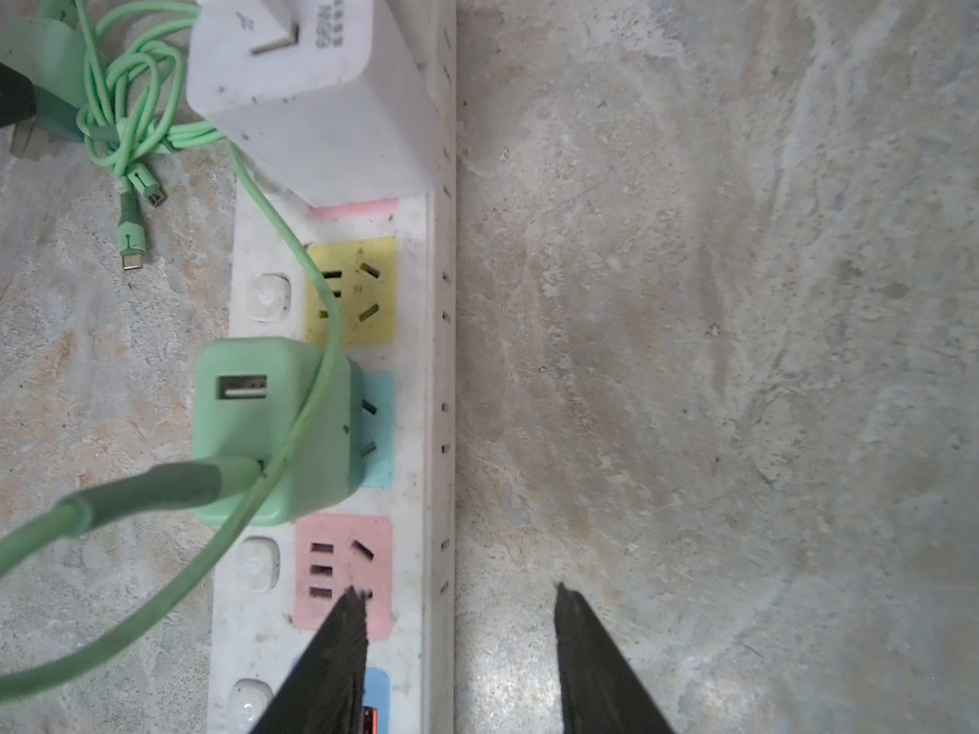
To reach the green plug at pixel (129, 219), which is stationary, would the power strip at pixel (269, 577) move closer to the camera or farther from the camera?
farther
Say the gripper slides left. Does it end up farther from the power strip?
nope
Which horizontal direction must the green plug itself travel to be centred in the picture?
right
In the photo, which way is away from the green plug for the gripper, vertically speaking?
down
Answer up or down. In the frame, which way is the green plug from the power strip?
up
